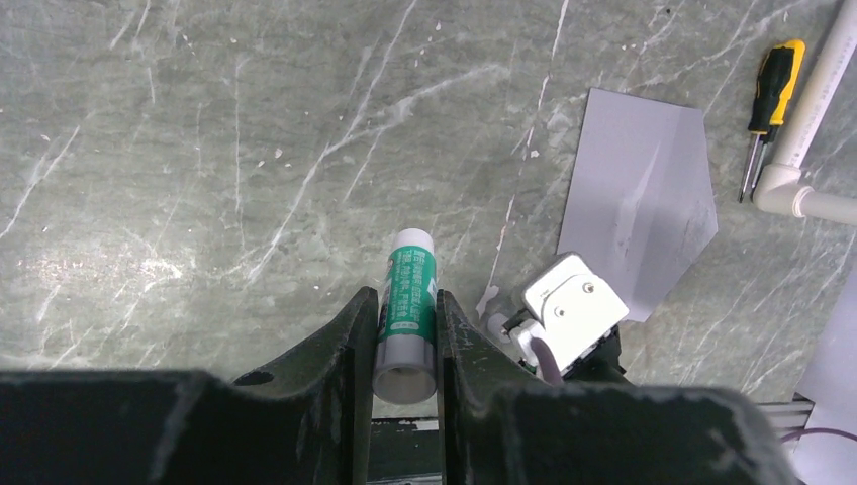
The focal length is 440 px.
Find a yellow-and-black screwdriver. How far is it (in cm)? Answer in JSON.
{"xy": [780, 65], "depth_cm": 42.3}
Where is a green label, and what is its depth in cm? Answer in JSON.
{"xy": [411, 287], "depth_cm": 15.1}
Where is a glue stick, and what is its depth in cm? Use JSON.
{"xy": [402, 379], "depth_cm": 12.7}
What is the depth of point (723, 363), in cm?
56.6
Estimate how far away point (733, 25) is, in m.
0.412
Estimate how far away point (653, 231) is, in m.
0.437
